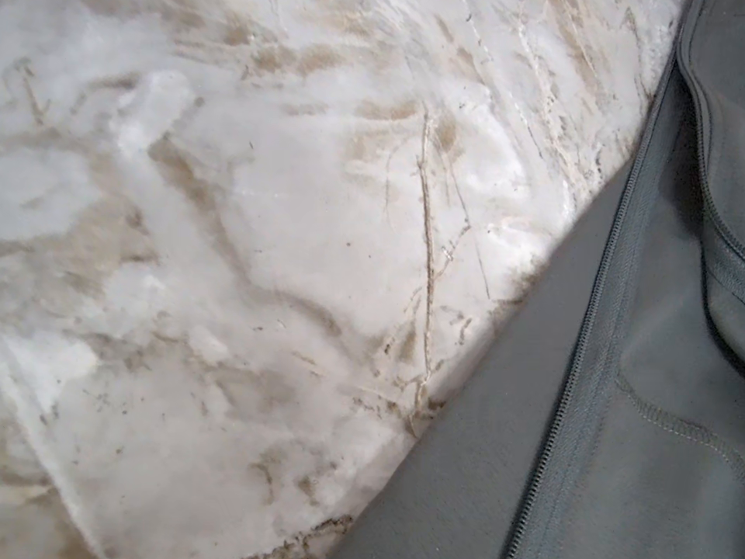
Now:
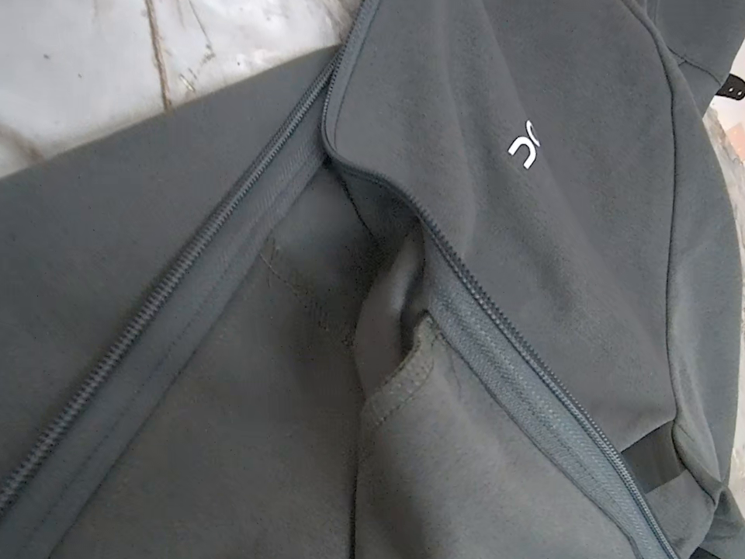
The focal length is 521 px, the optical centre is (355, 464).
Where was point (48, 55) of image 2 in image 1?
[349, 242]
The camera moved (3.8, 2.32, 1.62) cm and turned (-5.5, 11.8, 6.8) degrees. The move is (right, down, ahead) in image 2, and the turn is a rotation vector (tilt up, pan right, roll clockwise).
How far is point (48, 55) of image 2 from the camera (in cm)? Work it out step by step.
In image 1: (349, 242)
Lens distortion: small, but non-square pixels can throw off triangulation
Depth by eye ≈ 13.9 cm
